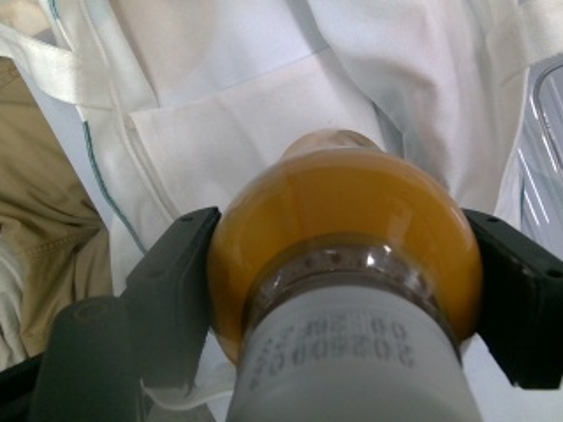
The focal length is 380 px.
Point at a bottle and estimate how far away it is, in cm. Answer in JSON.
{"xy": [345, 268], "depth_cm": 6.8}
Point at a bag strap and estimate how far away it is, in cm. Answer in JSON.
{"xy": [548, 27], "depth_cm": 14.2}
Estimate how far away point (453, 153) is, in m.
0.173
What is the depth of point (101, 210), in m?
0.281
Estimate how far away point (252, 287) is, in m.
0.075
